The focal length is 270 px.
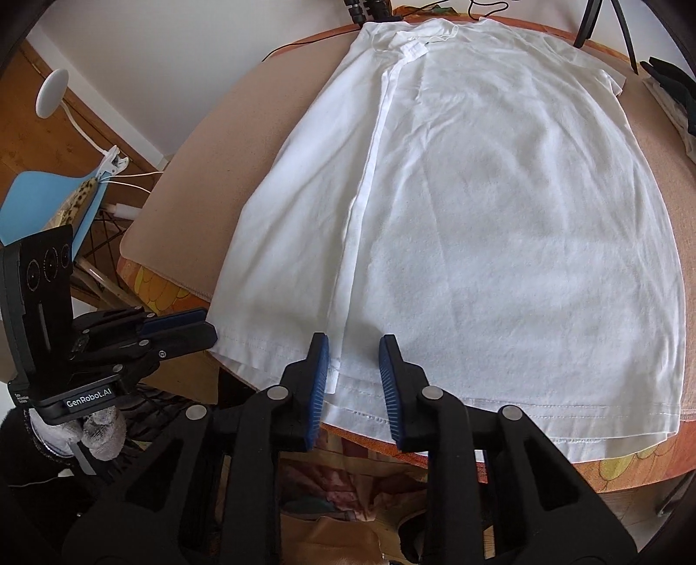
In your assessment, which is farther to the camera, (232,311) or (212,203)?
(212,203)

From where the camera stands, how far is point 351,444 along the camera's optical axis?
430 millimetres

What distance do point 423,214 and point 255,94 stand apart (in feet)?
1.224

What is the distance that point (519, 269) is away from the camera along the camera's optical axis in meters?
0.114

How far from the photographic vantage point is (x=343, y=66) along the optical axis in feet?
0.835

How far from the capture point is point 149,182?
1226 millimetres

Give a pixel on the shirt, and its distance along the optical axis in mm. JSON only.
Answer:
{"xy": [500, 208], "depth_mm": 128}

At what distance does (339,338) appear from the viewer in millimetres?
132

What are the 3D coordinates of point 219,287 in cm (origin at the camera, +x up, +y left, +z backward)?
(-0.9, 9.2, -17.5)

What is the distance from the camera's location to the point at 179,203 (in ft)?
0.907

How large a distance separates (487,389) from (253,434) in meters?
0.099

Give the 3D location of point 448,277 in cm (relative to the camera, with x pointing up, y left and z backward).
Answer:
(-0.1, -4.9, -12.6)

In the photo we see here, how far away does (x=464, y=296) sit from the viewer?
12.0 centimetres

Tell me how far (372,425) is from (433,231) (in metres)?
0.104

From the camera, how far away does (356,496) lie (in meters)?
0.375

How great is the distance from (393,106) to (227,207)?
0.561 feet

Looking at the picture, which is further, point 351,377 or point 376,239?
point 376,239

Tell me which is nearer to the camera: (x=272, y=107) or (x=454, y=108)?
(x=454, y=108)
